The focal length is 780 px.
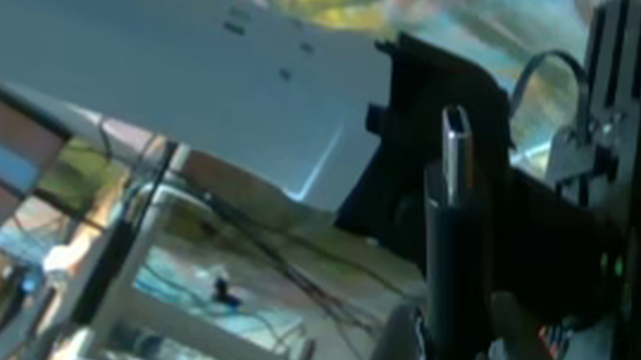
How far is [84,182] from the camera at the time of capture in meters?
1.962

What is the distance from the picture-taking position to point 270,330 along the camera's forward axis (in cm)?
274.8

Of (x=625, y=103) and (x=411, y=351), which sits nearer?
(x=411, y=351)

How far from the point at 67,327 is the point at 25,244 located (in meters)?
1.350

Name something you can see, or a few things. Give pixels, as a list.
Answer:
- charger (453, 170)

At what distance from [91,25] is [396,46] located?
12.2 cm

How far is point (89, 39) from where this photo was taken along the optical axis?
0.923 ft

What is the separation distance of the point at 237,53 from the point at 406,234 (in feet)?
0.310

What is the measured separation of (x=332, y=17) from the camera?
1.259 metres

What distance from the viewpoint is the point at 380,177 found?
302 mm

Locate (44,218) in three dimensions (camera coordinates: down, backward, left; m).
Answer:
(0.097, -2.357, 0.770)

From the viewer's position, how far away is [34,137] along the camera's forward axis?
5.541 ft

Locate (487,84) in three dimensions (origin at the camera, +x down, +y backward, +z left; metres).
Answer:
(-0.042, -0.337, -0.075)

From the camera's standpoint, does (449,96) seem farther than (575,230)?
No

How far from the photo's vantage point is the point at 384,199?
30.3 cm

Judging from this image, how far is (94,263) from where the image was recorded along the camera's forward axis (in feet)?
4.797

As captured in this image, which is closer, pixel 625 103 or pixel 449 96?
pixel 449 96

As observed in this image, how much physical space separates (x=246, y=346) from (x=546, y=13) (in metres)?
0.913
